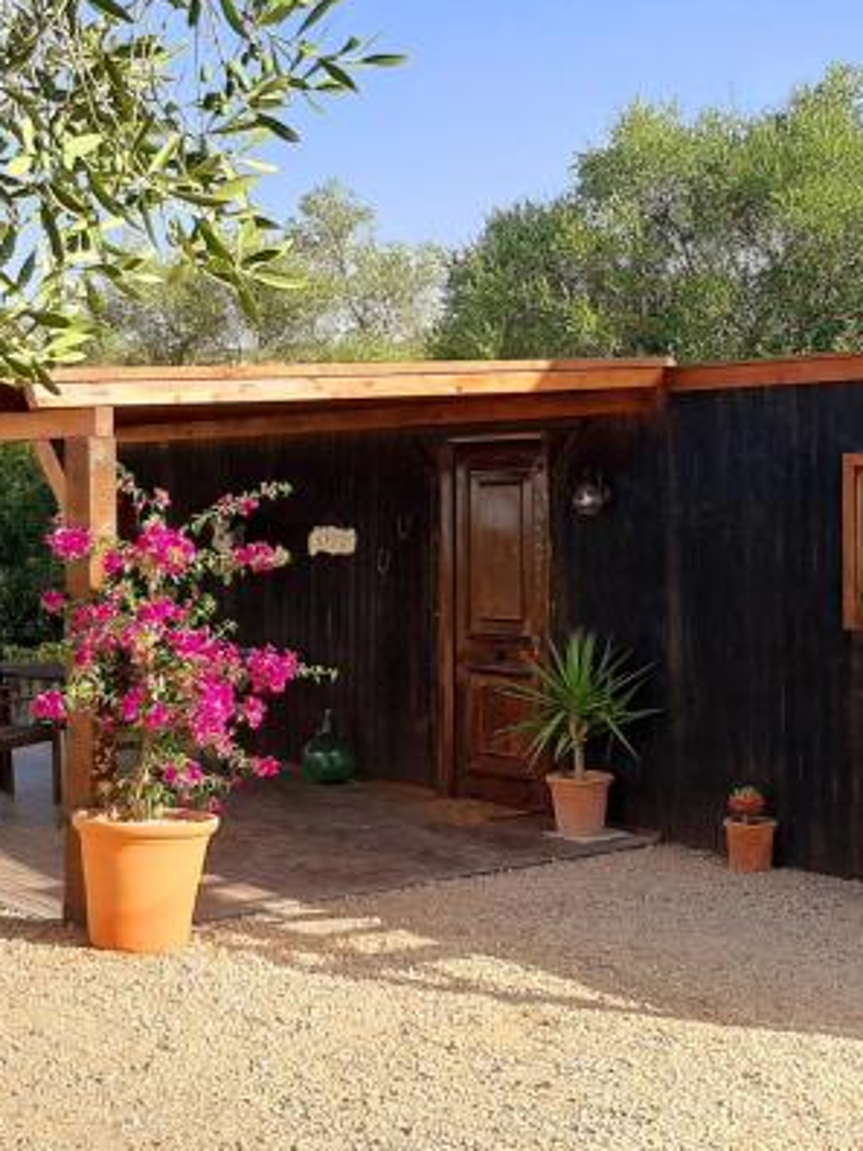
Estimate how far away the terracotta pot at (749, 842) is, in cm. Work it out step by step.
Edge pixels: (752, 818), (752, 873)
Actual size ≈ 23.3 cm
Size in the image = 873 - 818 = 55 px
Focal length ≈ 1740 px
Distance from the camera = focal length × actual size / size in the image = 1740 × 23.3 / 55 = 737.1 cm
